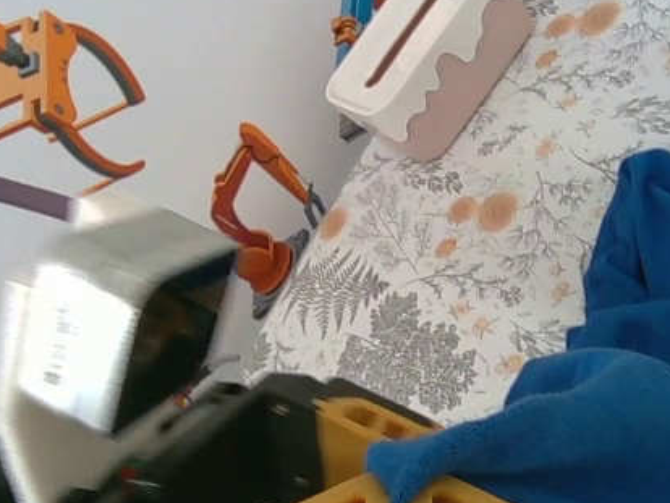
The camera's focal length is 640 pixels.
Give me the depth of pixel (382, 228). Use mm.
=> 636 millimeters
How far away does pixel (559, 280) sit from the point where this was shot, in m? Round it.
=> 0.46 meters
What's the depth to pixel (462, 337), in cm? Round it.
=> 50 centimeters
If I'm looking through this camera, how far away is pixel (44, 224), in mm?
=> 638 millimeters
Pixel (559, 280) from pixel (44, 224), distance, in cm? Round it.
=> 48 centimeters
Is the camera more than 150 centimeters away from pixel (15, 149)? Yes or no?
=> no
